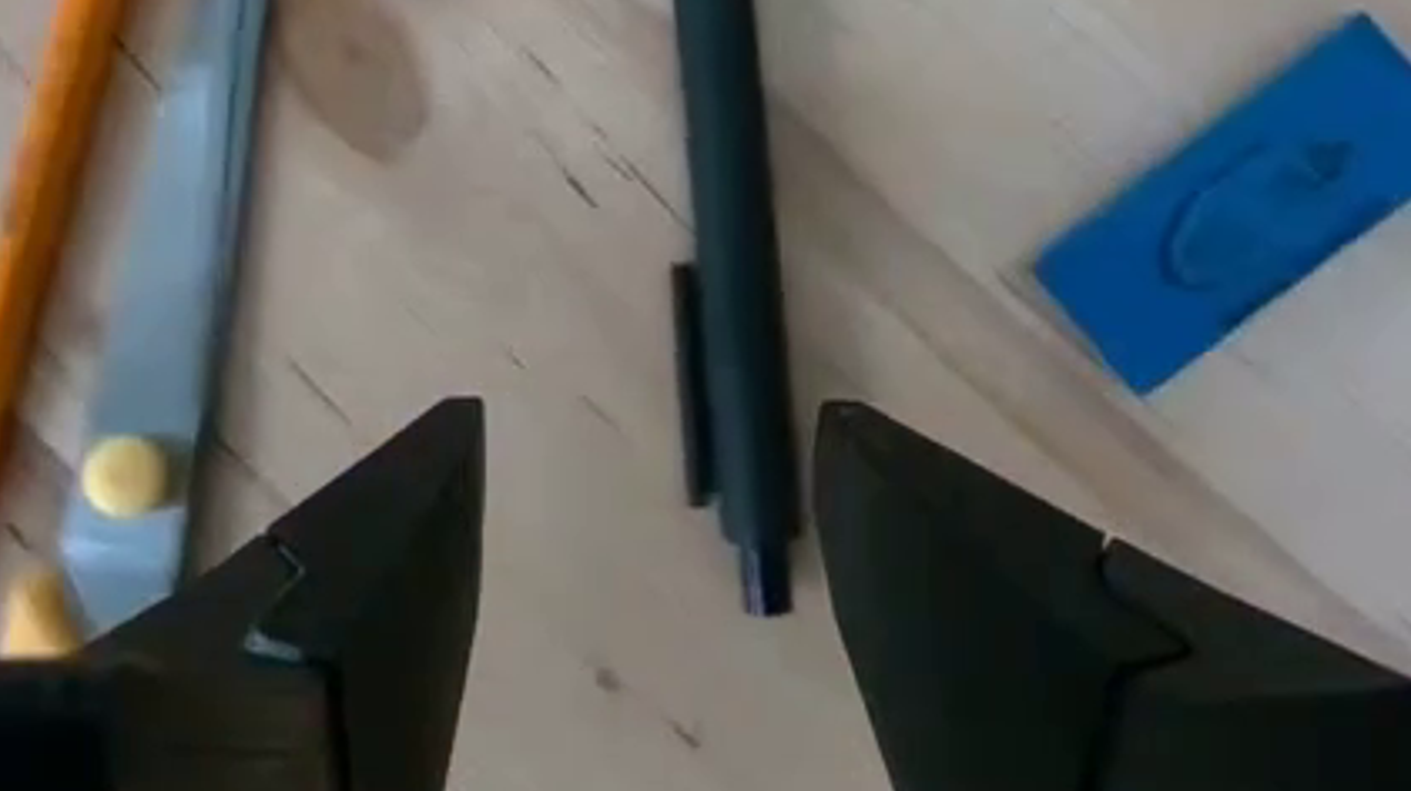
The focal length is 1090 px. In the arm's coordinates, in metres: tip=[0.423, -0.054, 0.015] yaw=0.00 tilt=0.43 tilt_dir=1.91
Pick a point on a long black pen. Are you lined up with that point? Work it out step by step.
Long black pen: at (735, 356)
Going straight down, the gripper lands at: (686, 436)
Gap right in the picture ≈ 0.006 m
Gap up in the picture ≈ 0.009 m
Picture right, in the arm's axes = (cos(yaw), sin(yaw)) = (cos(0.00), sin(0.00)) = (1.000, 0.000)
Picture up, in the arm's axes = (-sin(yaw), cos(yaw)) = (0.000, 1.000)
Move = gap right × picture right + gap up × picture up = 0.006 × (1.000, 0.000) + 0.009 × (0.000, 1.000) = (0.006, 0.009) m
Goal = tip + move = (0.423, -0.054) + (0.006, 0.009) = (0.429, -0.045) m
Length of the move = √(0.006² + 0.009²) = 0.011 m
Lined up (within 0.02 m)? 0.011 < 0.02, so yes
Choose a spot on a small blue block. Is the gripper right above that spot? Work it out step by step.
Small blue block: at (1345, 139)
Going straight down, the gripper lands at: (686, 436)
Gap right in the picture ≈ 0.074 m
Gap up in the picture ≈ 0.034 m
Picture right, in the arm's axes = (cos(yaw), sin(yaw)) = (cos(0.00), sin(0.00)) = (1.000, 0.000)
Picture up, in the arm's axes = (-sin(yaw), cos(yaw)) = (0.000, 1.000)
Move = gap right × picture right + gap up × picture up = 0.074 × (1.000, 0.000) + 0.034 × (0.000, 1.000) = (0.074, 0.034) m
Goal = tip + move = (0.423, -0.054) + (0.074, 0.034) = (0.497, -0.020) m
Length of the move = √(0.074² + 0.034²) = 0.081 m
Lined up (within 0.02 m)? 0.081 ≥ 0.02, so no
